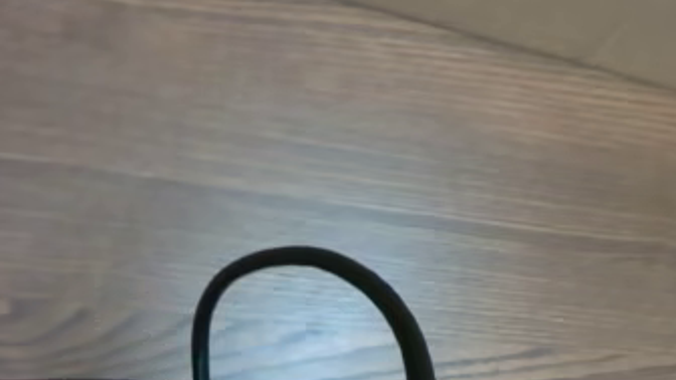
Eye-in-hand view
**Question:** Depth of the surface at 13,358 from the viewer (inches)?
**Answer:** Roughly 16.1 inches.

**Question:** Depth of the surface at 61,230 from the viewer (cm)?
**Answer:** Roughly 43.8 centimeters.

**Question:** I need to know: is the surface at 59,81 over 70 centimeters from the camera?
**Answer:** No.

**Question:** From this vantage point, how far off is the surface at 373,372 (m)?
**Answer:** Roughly 0.454 meters.

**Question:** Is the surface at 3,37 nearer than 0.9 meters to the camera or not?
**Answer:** Yes.

